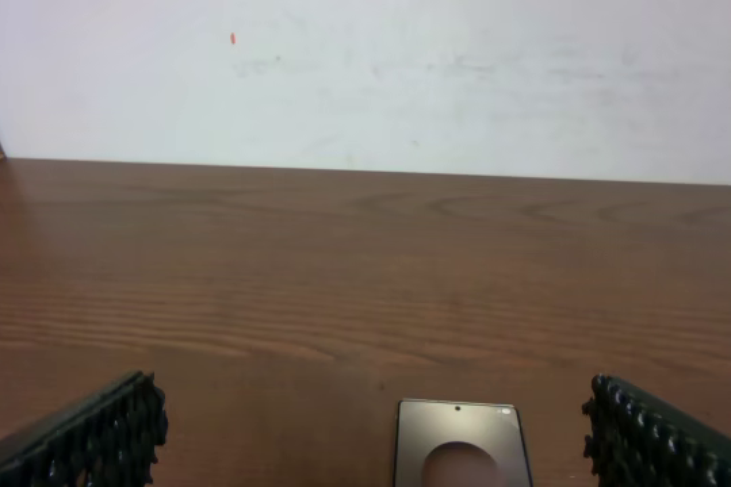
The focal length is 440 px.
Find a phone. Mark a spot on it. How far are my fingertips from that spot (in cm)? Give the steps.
Where the fingertips would meet: at (380, 399), depth ≈ 9.5 cm
Phone: at (460, 447), depth ≈ 26.0 cm
Ahead = object depth - fingertip depth = 26.0 - 9.5 = 16.5 cm
Right of the fingertips ≈ 4.6 cm
Down from the fingertips ≈ 8.7 cm
Straight-line distance = sqrt(ahead^2 + right^2 + down^2) = sqrt(16.5^2 + 4.6^2 + 8.7^2) = 19.2 cm
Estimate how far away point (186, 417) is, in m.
0.275
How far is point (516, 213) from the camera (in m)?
0.521
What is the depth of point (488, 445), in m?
0.260
